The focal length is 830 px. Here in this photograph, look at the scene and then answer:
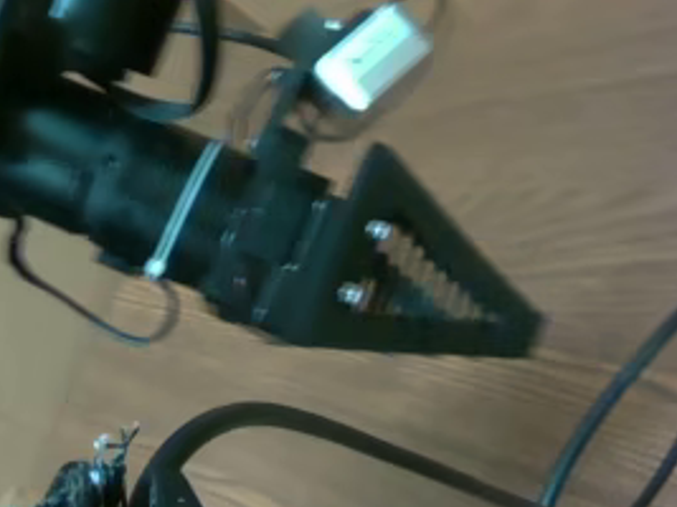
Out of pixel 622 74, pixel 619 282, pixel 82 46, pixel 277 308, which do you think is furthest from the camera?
pixel 622 74

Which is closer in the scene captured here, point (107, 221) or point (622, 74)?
point (107, 221)

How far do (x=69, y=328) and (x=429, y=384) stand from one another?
0.553 m

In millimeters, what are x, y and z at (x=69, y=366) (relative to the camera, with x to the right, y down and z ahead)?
(-340, 146, 1012)

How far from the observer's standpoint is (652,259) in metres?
0.559

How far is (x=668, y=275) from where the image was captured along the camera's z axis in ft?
1.798

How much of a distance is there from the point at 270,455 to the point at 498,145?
0.314 metres

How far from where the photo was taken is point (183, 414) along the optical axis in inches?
32.11

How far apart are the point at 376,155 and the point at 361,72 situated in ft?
0.206

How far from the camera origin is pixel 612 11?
68.5 cm

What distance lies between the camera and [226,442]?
2.465 ft

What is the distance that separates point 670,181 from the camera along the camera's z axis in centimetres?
57.8

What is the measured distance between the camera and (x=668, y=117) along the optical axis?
60.3 cm

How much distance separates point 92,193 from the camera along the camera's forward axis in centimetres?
28.6

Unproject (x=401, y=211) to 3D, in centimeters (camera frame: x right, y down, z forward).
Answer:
(1.8, -1.3, 26.3)

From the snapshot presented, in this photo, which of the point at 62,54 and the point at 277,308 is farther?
the point at 62,54

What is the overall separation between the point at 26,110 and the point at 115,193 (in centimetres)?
4.7

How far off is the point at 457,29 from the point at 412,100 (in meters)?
0.080

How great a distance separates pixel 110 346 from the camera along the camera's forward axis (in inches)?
38.99

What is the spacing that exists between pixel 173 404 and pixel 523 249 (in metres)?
0.393

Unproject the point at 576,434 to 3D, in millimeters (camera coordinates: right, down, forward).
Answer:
(134, 105, 532)

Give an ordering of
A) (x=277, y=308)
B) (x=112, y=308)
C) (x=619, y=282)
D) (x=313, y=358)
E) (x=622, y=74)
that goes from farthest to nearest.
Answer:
(x=112, y=308) > (x=313, y=358) > (x=622, y=74) > (x=619, y=282) > (x=277, y=308)

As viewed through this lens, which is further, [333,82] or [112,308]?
[112,308]
